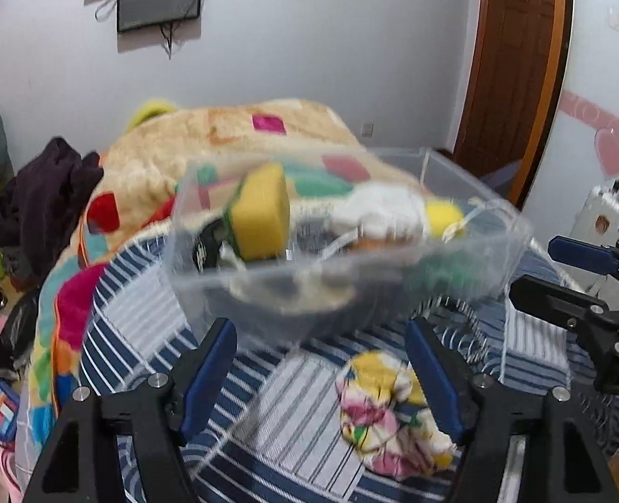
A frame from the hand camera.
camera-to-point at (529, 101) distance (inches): 50.5
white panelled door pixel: Not in this picture
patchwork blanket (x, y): (246, 136)
